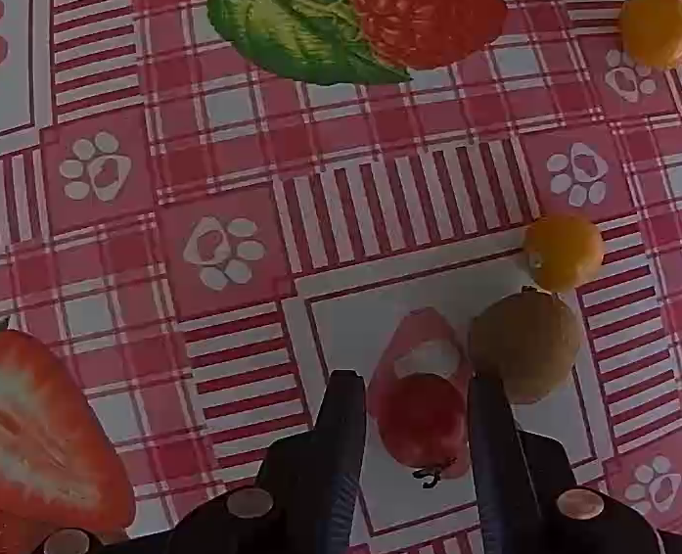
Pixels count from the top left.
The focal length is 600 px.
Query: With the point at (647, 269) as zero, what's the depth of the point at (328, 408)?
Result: -4.7 centimetres
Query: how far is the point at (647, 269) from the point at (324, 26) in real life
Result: 11.3 centimetres
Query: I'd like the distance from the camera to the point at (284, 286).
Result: 14.6 centimetres
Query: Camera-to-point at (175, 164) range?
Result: 14.6 centimetres
